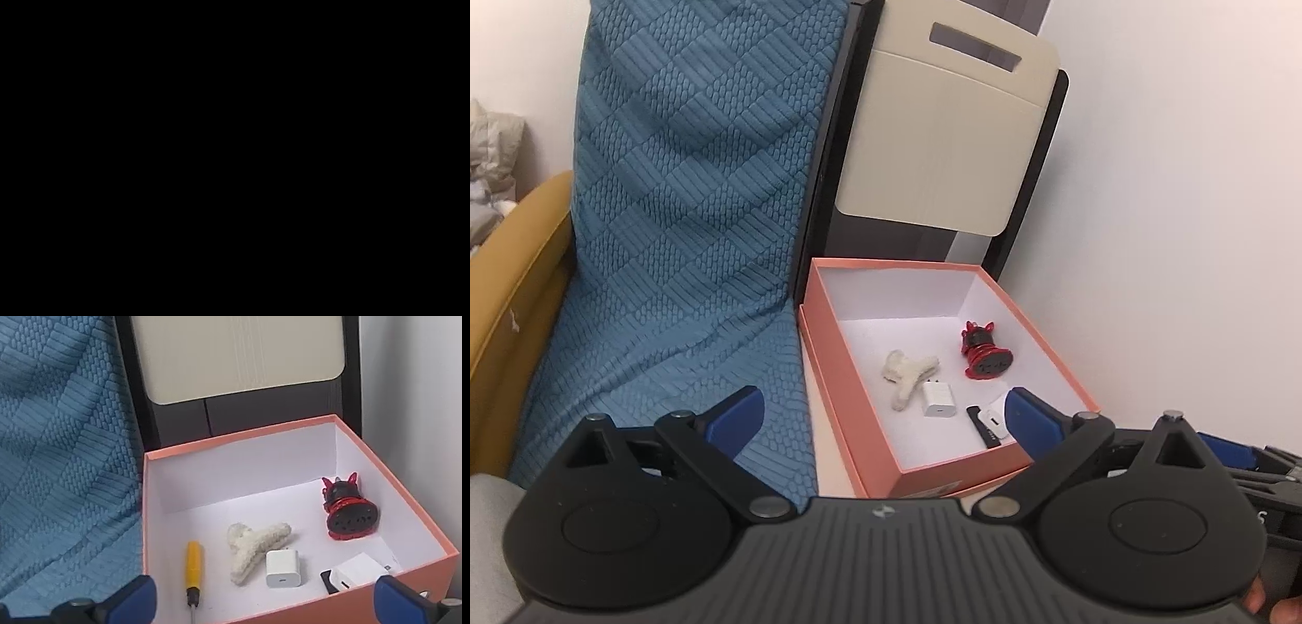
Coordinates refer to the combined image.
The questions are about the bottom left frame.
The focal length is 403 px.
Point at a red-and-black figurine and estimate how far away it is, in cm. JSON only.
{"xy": [348, 511], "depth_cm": 48.7}
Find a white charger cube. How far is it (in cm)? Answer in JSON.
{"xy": [282, 569], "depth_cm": 47.8}
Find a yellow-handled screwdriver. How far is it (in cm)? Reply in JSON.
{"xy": [194, 569], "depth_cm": 48.3}
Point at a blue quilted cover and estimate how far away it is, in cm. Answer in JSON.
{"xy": [24, 409], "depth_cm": 50.8}
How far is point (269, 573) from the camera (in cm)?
47.4
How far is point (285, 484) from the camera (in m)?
0.623
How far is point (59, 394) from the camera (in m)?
0.506
